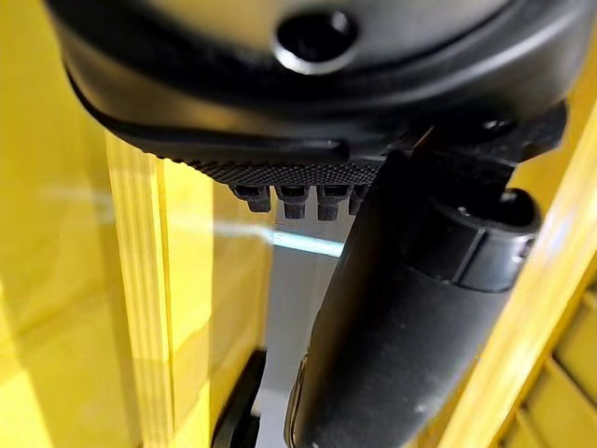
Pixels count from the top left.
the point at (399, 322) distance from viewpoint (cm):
7.5
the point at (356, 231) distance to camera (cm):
7.9
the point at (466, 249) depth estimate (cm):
6.2
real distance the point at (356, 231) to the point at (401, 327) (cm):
2.8
